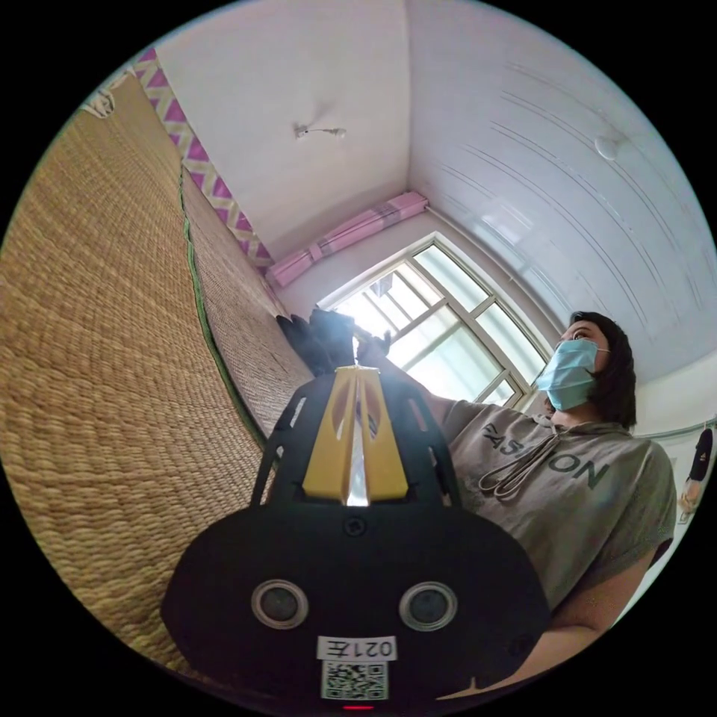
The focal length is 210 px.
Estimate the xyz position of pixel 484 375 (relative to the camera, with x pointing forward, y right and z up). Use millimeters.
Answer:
(2432, 1565, -138)

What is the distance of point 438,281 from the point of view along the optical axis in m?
2.776

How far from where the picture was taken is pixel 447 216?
2.657m

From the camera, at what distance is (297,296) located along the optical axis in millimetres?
2592

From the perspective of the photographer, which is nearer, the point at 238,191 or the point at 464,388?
the point at 238,191

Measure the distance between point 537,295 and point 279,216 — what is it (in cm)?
359.0

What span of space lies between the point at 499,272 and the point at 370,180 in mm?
2269

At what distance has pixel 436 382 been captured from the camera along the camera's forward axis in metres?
2.471

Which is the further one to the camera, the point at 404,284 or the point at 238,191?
the point at 404,284

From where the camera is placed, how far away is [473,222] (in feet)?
7.835

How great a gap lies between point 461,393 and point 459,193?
275.1 cm

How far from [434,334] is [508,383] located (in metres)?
1.183

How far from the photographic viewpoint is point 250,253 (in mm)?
2240

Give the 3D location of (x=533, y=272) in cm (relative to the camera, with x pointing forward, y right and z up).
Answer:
(209.9, 230.2, 123.6)

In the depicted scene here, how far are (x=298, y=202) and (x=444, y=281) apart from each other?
2237 mm

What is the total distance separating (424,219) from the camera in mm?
2785

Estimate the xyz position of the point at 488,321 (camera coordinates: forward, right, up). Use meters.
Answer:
(2.568, 1.738, 0.591)

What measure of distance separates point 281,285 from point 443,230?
253.8 centimetres

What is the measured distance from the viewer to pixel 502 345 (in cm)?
248.2

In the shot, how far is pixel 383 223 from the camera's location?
266.8 centimetres

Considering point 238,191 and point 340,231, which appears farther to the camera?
point 340,231
